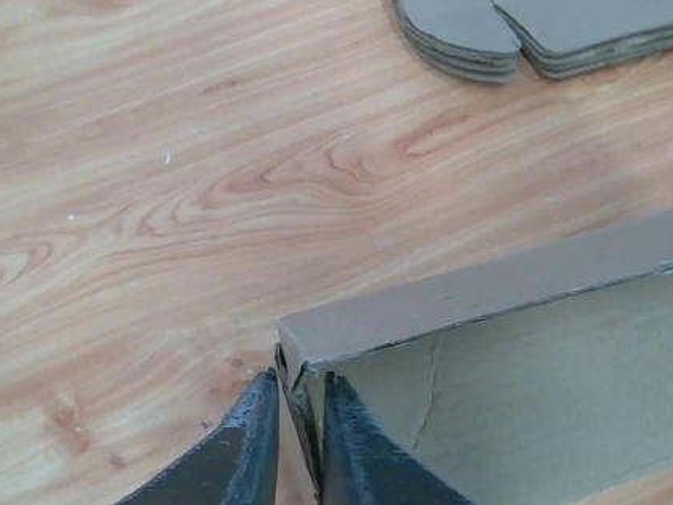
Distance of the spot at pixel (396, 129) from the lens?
16.4 in
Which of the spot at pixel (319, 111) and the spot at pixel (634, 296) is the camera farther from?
The spot at pixel (319, 111)
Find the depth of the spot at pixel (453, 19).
16.9 in
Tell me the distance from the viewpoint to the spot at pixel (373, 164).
16.0 in
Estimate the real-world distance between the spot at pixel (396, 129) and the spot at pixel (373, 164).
1.1 in
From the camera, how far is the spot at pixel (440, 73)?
17.1 in
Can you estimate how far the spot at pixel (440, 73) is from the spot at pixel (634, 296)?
11.2 in
